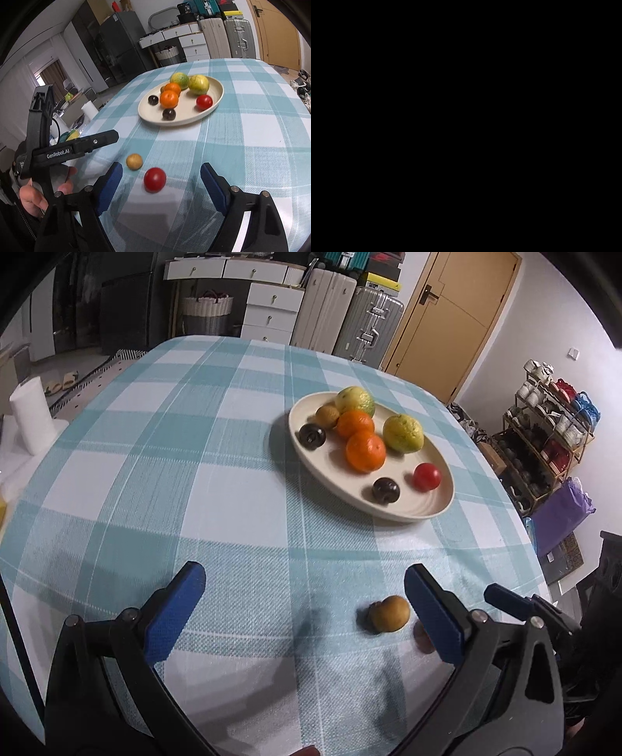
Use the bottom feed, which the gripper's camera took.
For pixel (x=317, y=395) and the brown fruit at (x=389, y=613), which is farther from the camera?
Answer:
pixel (x=317, y=395)
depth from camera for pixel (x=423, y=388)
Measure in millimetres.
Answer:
2080 millimetres
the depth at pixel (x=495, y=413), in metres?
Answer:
1.615 metres
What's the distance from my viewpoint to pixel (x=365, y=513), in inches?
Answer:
8.2 inches
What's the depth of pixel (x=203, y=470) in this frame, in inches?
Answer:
7.5 inches
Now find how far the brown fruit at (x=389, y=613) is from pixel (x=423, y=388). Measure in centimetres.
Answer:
256.7 centimetres
